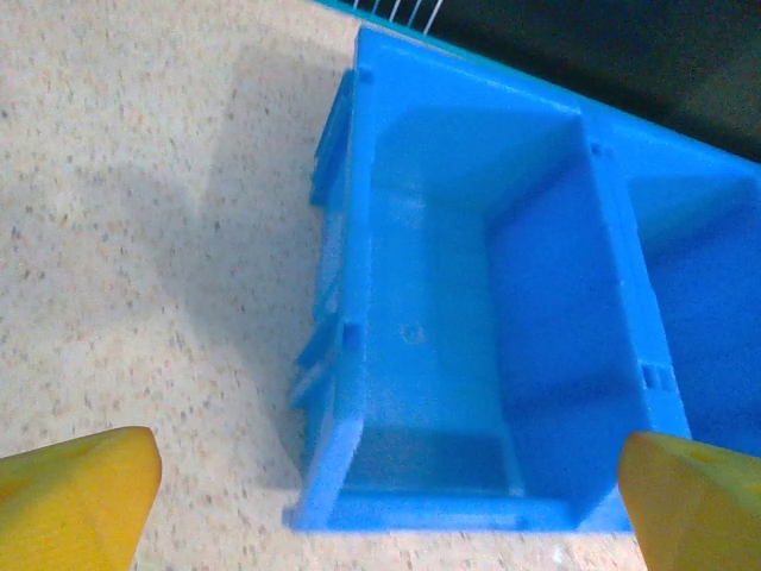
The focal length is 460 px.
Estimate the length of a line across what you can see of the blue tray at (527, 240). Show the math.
Real size ≈ 24.5 cm
Opposite edges: (519, 530), (549, 85)
Apparent size = √((549 - 519)² + (530 - 85)²) = 446 px
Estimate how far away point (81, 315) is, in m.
0.241
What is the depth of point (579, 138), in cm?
27.4
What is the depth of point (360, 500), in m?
0.197
